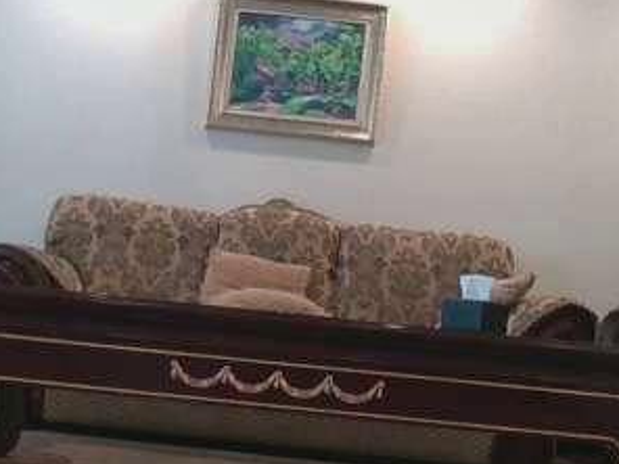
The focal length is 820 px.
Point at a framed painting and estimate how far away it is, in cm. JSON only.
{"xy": [295, 59], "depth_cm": 385.2}
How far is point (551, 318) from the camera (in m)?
2.91
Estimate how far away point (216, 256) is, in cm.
354.1
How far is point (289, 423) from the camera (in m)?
2.84
